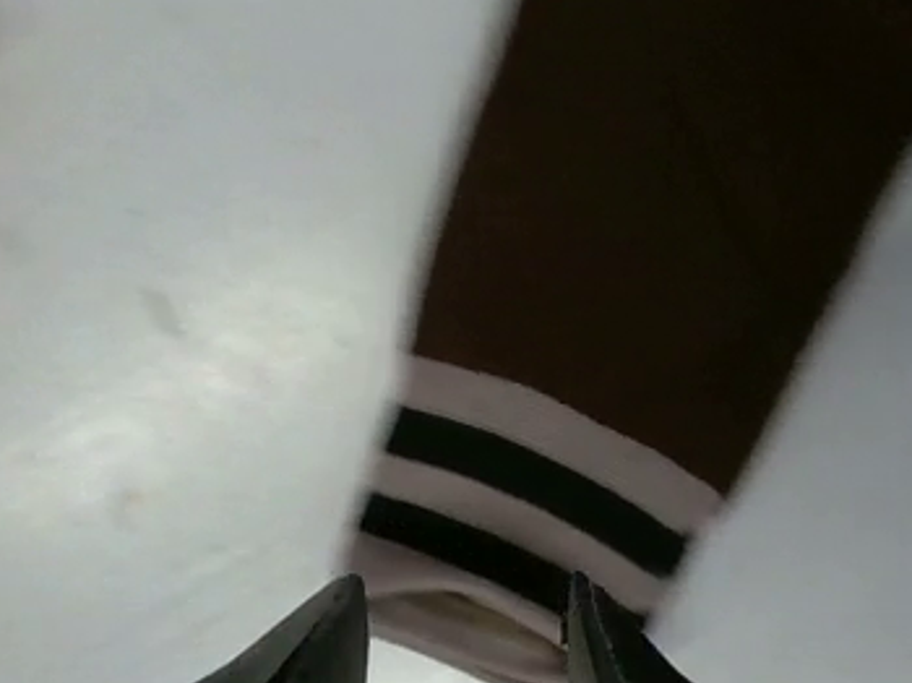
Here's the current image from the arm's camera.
Can you tell how far the dark brown sock is from the camera?
Answer:
18.5 cm, roughly.
How far into the scene is the striped cuff, counting from the camera?
Answer:
21.7 cm or so.
Not the length, the width: how wide is the striped cuff?
Answer:
Best guess: 6.7 cm.
What is the true 3D distance from the dark brown sock at pixel <736, 43> to the striped cuff at pixel <506, 494>?
Answer:
Roughly 9.7 cm in a straight line.
